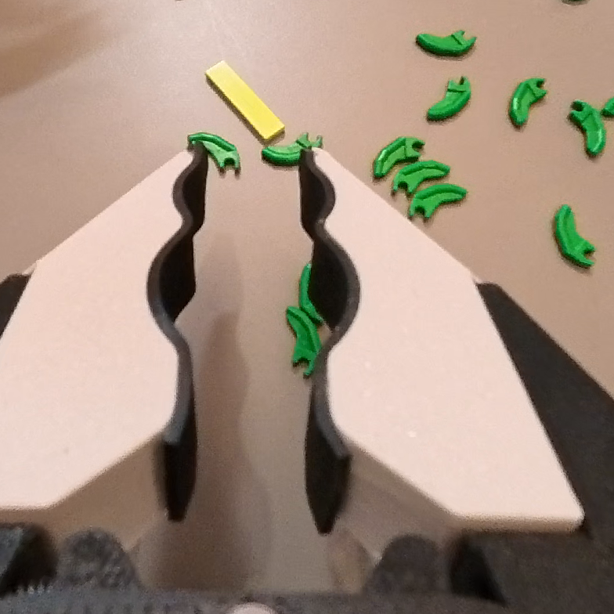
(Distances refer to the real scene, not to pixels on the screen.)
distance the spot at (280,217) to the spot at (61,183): 68 mm
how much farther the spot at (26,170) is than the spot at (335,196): 72 mm
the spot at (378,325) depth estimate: 88 mm
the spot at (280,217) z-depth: 186 mm
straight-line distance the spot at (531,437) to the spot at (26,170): 166 mm
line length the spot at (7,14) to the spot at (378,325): 188 mm
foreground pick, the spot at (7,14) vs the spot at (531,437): the spot at (531,437)
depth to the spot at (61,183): 184 mm
